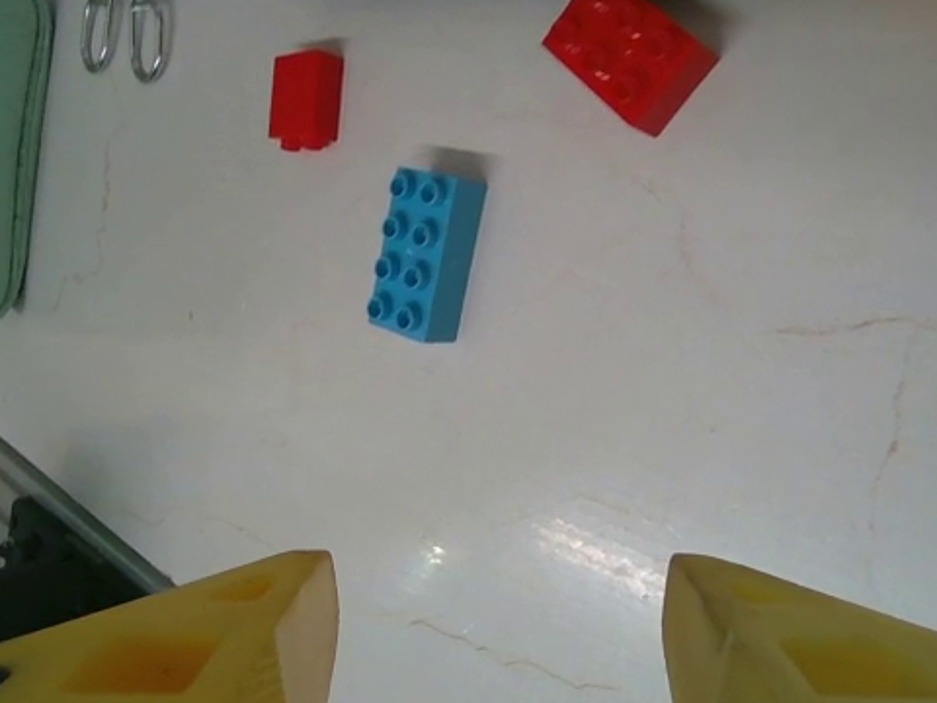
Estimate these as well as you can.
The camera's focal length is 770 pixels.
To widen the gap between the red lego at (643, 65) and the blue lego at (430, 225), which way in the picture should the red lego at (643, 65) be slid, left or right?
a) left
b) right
b) right
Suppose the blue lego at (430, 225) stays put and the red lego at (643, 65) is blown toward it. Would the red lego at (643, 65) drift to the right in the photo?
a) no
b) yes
a) no
